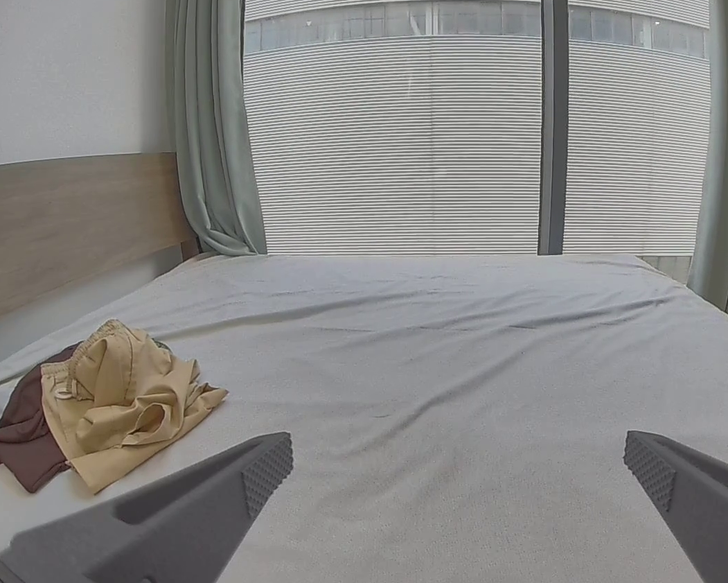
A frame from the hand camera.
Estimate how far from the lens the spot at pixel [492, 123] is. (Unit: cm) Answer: That's 135.0cm.
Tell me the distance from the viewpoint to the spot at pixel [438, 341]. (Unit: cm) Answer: The depth is 77.0cm.
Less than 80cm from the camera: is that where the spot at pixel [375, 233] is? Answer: No
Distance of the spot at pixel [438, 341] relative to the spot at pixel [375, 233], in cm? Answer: About 93.4cm.
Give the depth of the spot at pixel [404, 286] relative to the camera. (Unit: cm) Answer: 111.5cm, roughly.
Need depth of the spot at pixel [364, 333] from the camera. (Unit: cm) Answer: It's about 83.9cm away.
